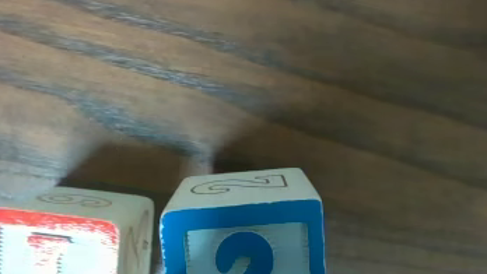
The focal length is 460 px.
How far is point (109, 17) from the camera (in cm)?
12.2
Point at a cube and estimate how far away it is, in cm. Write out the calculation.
Position in the image: (241, 224)
Endpoints: (166, 266), (324, 256)
Span in pixels = √((324 − 166)² + (266 − 256)²) = 158 px
Real span ≈ 2.9 cm
Depth = focal length × real span ÷ span in pixels = 460 × 2.9 ÷ 158 = 8.4 cm
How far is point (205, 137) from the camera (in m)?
0.123
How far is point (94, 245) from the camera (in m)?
0.096
